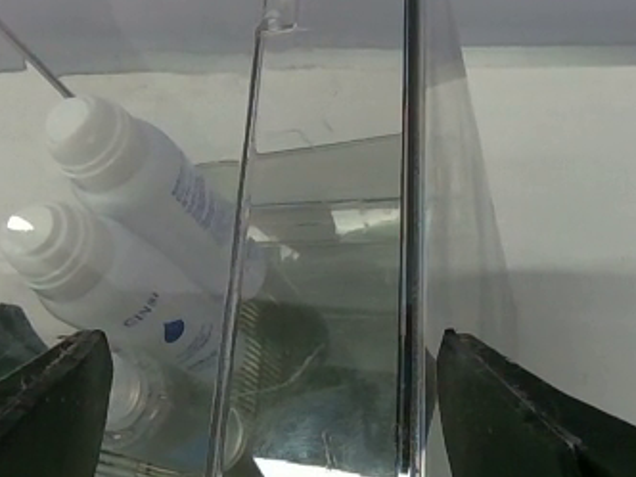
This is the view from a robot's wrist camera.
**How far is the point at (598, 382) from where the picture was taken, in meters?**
0.436m

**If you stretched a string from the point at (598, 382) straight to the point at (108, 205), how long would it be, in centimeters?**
29.6cm

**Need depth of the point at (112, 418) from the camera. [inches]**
11.0in

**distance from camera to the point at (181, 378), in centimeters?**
32.4cm

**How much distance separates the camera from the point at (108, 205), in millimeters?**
290mm

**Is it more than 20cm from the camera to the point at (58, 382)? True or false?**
False

